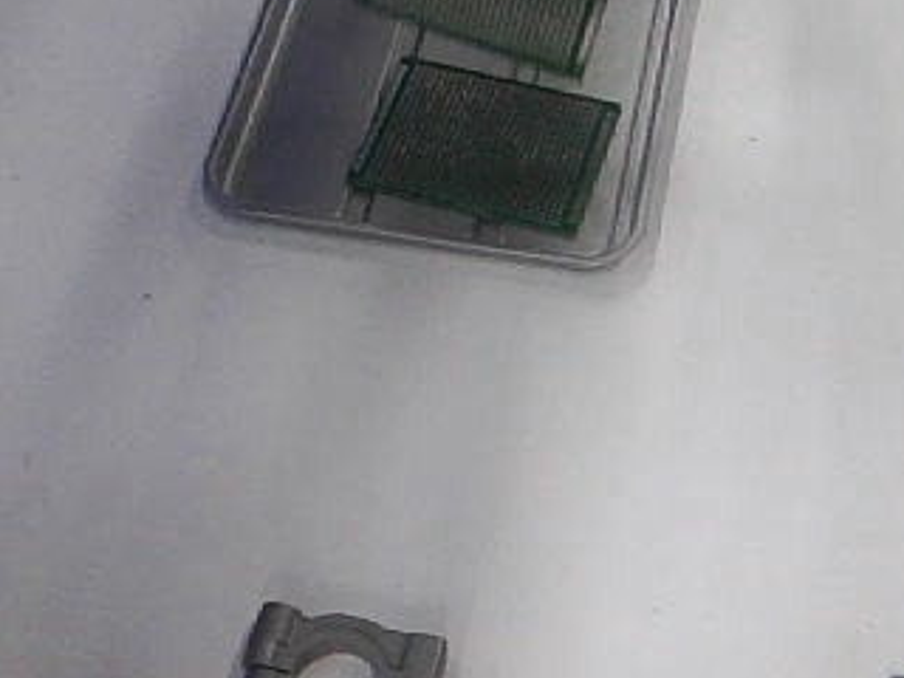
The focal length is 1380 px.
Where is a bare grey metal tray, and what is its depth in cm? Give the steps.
Position in the image: (320, 60)
Edges: (260, 19), (677, 108)
Size in the image = √((677 - 260)² + (108 - 19)²) = 426 px
Physical size ≈ 15.1 cm
Depth = focal length × physical size / size in the image = 1380 × 15.1 / 426 = 48.9 cm
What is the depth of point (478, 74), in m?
0.49
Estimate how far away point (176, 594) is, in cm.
39.4
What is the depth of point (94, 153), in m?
0.47
